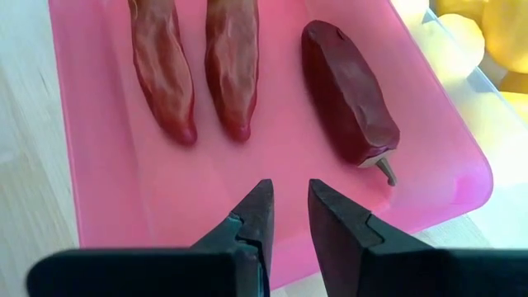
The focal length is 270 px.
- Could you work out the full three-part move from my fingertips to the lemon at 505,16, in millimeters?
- 150 mm right, 74 mm up and 101 mm forward
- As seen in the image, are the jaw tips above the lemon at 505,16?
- no
